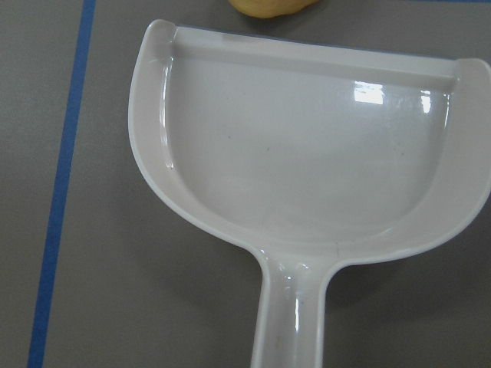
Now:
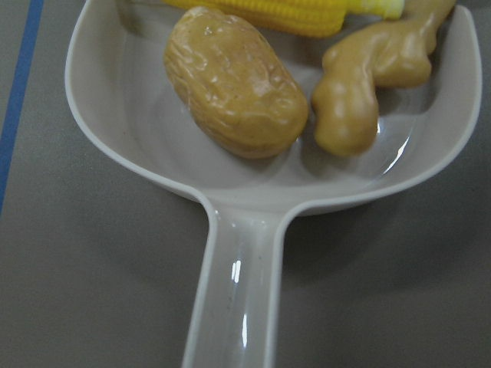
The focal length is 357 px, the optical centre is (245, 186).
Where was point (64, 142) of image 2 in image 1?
[116, 174]
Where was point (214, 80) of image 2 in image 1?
moved
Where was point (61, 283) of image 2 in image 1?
[118, 304]
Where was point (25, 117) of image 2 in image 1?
[79, 149]
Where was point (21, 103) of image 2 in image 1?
[74, 135]
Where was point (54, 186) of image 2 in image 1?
[109, 216]
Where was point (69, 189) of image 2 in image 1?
[122, 219]
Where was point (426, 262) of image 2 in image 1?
[438, 296]
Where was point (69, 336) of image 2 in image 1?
[126, 350]
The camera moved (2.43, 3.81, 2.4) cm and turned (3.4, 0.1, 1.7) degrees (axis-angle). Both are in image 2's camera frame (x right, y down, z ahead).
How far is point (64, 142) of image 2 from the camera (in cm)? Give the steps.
In image 1: (116, 174)
Lens distortion: small
Without the rotation = (116, 174) rotated by (-3.4, -0.1, -1.7) degrees = (115, 199)
Shift in y = 199 - 142 = 57 px
Pixels from centre = 199 - 186 = 13 px
Depth = (focal length * move down - pixels from centre * move ahead) / shift = (357 * 3.81 - 13 * 2.4) / 57 = (1360.17 - 31.2) / 57 = 1328.97 / 57 = 23.3 cm
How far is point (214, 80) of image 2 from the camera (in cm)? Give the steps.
In image 1: it moved, so can't triangulate
Depth by eye ~ 18.3 cm
